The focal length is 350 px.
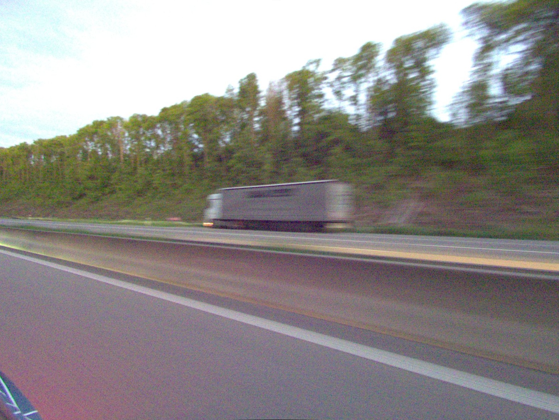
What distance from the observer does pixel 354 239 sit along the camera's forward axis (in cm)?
2221

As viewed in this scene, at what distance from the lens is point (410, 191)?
1748 inches

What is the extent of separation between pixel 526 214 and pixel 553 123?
1082 inches

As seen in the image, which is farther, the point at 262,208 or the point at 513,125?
the point at 513,125

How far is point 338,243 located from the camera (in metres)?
19.5

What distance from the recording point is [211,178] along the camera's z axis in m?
76.9

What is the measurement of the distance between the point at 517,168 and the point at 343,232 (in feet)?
78.1

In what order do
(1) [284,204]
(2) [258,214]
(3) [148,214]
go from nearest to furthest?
(1) [284,204] → (2) [258,214] → (3) [148,214]

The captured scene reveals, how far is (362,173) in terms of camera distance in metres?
52.9

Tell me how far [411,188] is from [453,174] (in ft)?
17.1

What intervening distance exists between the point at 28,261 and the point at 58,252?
3.03 ft

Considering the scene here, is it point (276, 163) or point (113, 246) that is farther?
point (276, 163)

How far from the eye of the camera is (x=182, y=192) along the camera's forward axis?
76.6 m

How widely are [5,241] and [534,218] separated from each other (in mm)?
37882

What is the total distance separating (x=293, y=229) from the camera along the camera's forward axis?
96.1 ft

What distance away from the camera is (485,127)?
53670 mm

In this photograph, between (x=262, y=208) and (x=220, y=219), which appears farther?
(x=220, y=219)

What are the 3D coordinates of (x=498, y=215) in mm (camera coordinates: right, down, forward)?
(21059, 505, 33509)

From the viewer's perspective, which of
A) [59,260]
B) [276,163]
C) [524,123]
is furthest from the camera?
[276,163]

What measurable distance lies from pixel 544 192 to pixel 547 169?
4862 millimetres

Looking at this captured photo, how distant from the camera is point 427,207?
3955cm

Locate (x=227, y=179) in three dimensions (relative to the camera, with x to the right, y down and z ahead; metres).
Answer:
(-11.02, -6.25, 74.01)

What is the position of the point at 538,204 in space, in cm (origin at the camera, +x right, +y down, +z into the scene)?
(2462, -47, 3312)
